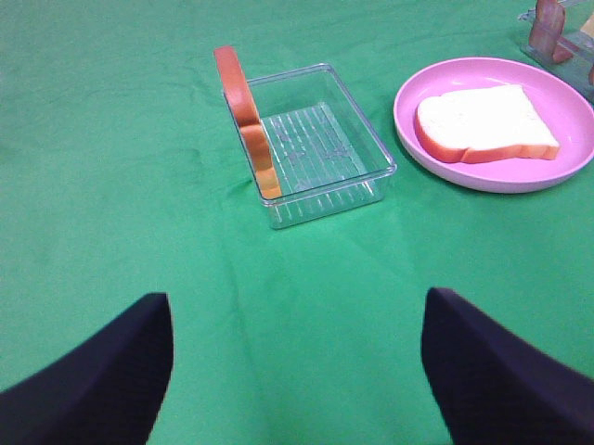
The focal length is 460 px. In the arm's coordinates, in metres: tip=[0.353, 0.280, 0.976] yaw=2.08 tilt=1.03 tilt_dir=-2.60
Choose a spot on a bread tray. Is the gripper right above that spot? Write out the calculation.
Bread tray: at (320, 139)
Where the gripper would land: below the image
Gap right in the image: about 0.021 m
Gap up in the image: about 0.335 m
Image right, in the arm's axes = (cos(yaw), sin(yaw)) = (cos(2.08), sin(2.08)) = (-0.487, 0.873)
Image up, in the arm's axes = (-sin(yaw), cos(yaw)) = (-0.873, -0.487)
Move = gap right * image right + gap up * image up = 0.021 * (-0.487, 0.873) + 0.335 * (-0.873, -0.487) = (-0.303, -0.145) m
New position = tip + move = (0.353, 0.280) + (-0.303, -0.145) = (0.050, 0.135) m
Distance to move = sqrt((-0.303)^2 + (-0.145)^2) = 0.336 m
Lined up (within 0.02 m)? 0.336 >= 0.02, so no
